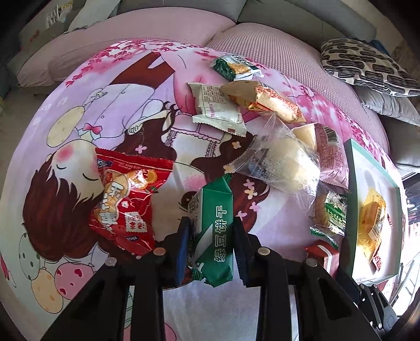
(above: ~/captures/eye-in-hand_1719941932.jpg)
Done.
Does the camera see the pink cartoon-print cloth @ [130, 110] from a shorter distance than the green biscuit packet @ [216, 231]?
no
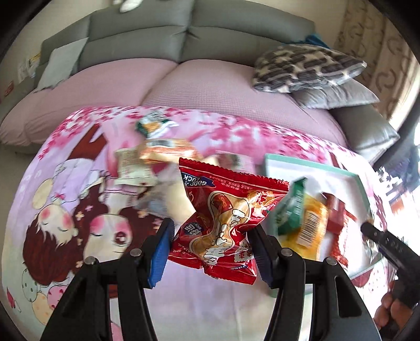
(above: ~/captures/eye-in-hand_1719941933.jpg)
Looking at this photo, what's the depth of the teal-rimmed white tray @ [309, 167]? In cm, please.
28
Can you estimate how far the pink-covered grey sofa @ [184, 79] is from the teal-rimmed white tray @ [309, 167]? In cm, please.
48
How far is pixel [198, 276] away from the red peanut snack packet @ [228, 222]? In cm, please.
13
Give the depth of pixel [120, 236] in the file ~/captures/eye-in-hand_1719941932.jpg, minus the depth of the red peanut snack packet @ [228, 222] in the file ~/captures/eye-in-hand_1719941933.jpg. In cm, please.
2
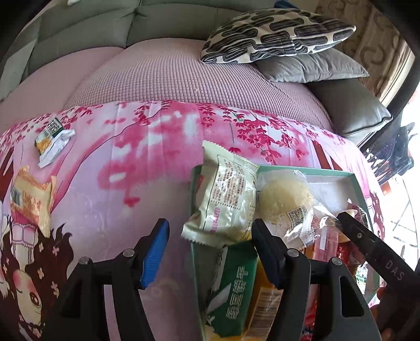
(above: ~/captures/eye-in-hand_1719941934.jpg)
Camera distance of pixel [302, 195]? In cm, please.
12
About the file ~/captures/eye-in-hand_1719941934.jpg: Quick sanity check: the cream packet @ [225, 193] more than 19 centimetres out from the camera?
no
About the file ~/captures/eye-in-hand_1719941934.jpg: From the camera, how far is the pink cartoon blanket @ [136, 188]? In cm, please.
15
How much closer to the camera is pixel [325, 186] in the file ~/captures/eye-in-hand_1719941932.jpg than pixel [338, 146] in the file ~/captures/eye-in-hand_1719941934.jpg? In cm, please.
12
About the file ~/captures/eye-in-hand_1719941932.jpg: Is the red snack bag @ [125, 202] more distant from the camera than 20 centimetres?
no
